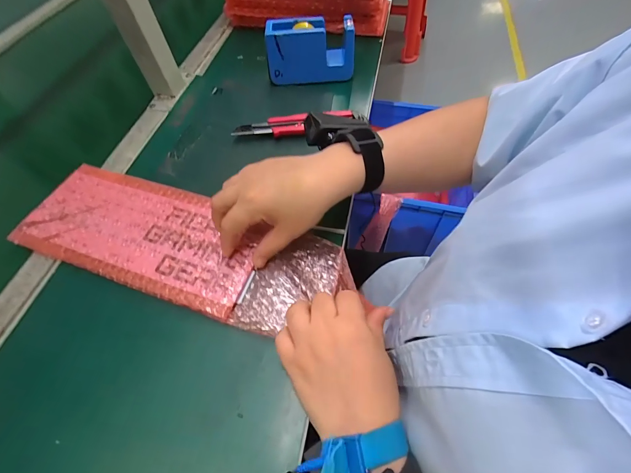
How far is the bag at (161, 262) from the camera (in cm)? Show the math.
Edges: (59, 185), (353, 289)
True size ~ 34.1 cm
Size in pixels = sqrt((353 - 59)**2 + (289 - 185)**2) = 312 px
Focal length ~ 320 px
Distance from the camera = focal length * true size / size in pixels = 320 * 34.1 / 312 = 35.0 cm
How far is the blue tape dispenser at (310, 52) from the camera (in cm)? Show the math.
Edges: (265, 47), (355, 47)
True size ~ 13.7 cm
Size in pixels = 355 - 265 = 90 px
Distance from the camera = focal length * true size / size in pixels = 320 * 13.7 / 90 = 48.7 cm
